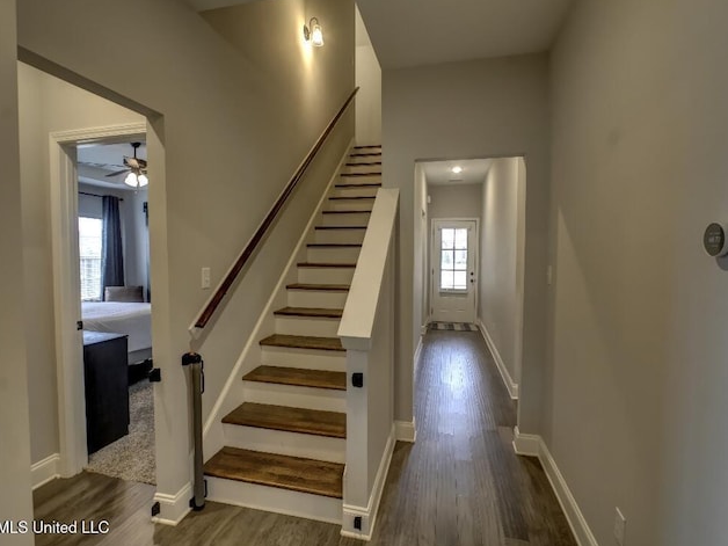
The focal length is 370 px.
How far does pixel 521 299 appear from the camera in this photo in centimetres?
261

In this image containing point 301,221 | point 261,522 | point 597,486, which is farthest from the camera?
point 301,221

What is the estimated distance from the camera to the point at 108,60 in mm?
1513

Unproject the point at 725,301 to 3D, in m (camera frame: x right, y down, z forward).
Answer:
(0.85, 0.07, 0.87)

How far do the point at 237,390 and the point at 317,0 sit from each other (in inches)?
153

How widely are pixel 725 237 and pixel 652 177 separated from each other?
1.53ft

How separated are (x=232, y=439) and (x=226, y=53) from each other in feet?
7.75

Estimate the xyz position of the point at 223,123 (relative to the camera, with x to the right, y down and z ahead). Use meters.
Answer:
(-0.86, -0.92, 2.29)

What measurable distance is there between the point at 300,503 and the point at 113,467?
141 cm

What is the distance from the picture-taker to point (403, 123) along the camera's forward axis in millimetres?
2676

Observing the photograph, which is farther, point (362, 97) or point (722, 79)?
point (362, 97)

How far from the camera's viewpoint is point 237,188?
244cm

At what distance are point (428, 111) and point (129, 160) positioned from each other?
3.33 m

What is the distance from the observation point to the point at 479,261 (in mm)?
7059

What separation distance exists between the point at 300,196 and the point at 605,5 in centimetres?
252

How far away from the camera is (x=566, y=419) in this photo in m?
2.03

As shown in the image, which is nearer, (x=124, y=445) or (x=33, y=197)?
(x=33, y=197)

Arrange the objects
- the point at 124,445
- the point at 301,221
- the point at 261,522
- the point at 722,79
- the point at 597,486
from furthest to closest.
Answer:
1. the point at 301,221
2. the point at 124,445
3. the point at 261,522
4. the point at 597,486
5. the point at 722,79

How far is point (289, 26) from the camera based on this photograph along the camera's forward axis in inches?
126

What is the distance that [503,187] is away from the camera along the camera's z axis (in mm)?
4416

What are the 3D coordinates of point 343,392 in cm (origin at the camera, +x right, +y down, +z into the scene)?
(-12, 72, 224)

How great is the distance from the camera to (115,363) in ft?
9.15

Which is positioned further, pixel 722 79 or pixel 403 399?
pixel 403 399
